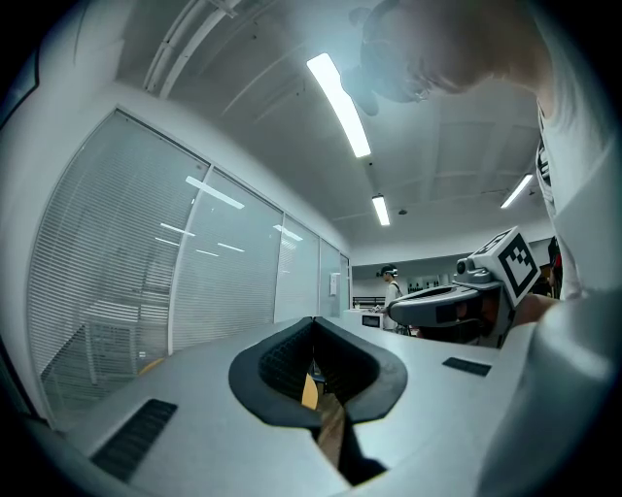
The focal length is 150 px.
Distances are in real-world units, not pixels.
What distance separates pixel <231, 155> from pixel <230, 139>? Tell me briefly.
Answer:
Somewhere around 0.25 m.
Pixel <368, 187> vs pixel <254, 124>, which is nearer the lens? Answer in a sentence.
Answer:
Pixel <254, 124> is closer.
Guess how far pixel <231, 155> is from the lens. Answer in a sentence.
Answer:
Pixel <231, 155> sits about 1.42 m away.
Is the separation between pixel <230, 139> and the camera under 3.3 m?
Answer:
Yes.
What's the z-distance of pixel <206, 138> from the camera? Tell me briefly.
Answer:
Estimated at 1.14 m.
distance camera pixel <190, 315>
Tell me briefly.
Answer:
0.94 m, roughly.
